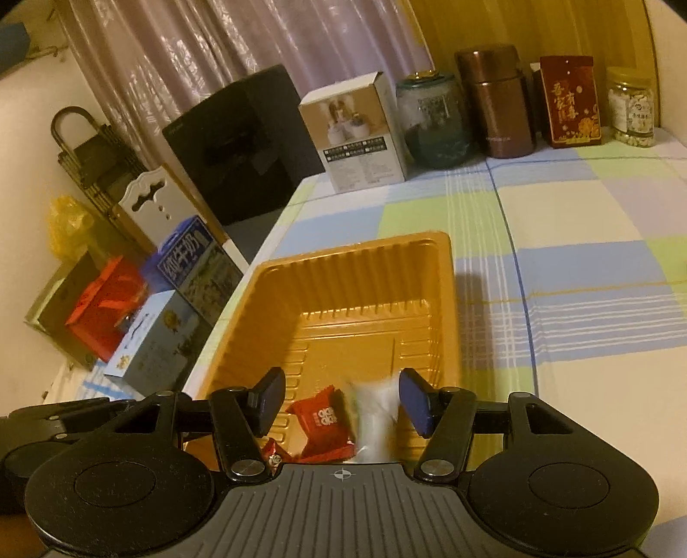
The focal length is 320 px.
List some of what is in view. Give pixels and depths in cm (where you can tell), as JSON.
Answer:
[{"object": "red snack packet", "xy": [321, 423], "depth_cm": 23.7}, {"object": "white pouch", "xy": [378, 413], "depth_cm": 23.1}, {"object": "small red candy", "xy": [270, 451]}, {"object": "orange plastic tray", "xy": [386, 266], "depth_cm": 32.1}]

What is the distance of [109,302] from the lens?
857 millimetres

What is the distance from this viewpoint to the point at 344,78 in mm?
1284

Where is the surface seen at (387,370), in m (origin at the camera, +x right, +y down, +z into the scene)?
(0.040, 0.082, 0.283)

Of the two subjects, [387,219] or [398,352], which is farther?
[387,219]

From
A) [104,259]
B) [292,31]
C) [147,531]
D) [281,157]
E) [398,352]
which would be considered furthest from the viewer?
[104,259]

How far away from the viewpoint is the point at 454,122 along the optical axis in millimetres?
464

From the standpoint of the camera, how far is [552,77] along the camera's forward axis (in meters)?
0.361

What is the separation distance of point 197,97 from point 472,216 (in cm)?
164.1

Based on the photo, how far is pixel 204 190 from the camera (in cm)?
88.8

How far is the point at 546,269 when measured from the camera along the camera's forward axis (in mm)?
291

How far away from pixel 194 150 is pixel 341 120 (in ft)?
1.750

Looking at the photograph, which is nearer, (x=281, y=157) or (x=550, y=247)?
(x=550, y=247)

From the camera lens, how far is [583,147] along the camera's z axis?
42.1 cm

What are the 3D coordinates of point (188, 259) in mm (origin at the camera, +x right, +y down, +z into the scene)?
(-424, -57, 812)

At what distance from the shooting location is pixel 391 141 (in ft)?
1.602

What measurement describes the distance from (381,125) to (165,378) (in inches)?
28.39

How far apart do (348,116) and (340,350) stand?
1.201 feet
